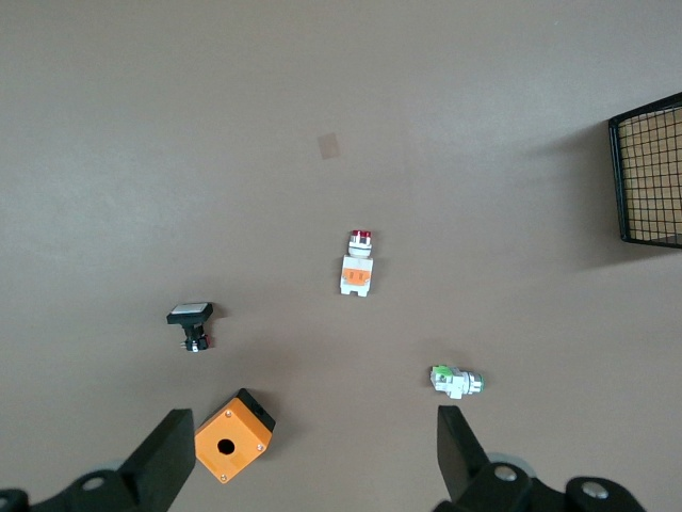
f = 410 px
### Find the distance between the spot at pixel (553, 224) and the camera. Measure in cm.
approximately 52.5 centimeters

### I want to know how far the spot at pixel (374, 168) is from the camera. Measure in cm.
approximately 52.3 centimeters

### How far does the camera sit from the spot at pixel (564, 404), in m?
approximately 0.557 meters

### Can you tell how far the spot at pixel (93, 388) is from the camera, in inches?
approximately 22.7 inches

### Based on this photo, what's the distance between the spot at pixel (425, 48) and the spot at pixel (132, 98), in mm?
approximately 373 millimeters

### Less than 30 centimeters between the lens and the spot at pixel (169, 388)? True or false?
false

